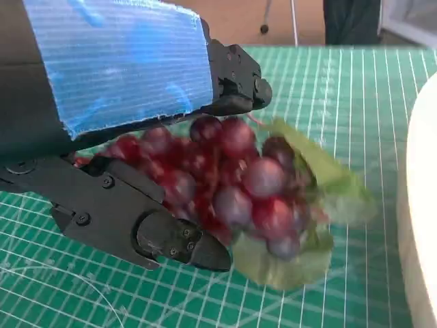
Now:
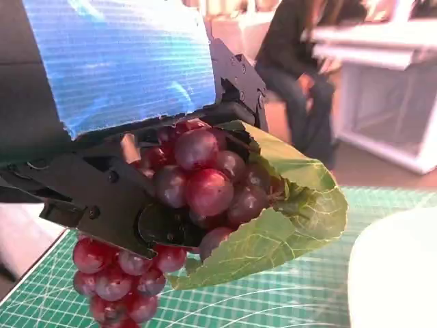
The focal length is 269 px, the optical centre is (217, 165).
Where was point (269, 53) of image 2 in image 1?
out of view
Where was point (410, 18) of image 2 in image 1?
out of view
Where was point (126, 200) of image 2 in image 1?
moved
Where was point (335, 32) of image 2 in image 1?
out of view
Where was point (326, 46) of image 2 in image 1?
out of view
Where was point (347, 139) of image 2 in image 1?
[394, 30]
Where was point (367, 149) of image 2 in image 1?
[417, 43]
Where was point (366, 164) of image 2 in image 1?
hidden
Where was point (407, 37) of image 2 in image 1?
out of view
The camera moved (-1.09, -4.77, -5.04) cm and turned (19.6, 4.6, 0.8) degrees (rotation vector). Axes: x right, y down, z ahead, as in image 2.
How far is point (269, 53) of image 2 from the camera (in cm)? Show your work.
Same point in image 1: out of view, so can't triangulate
Depth ≈ 164.3 cm
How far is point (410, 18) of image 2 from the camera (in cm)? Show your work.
Same point in image 1: out of view, so can't triangulate
Depth ≈ 141.0 cm
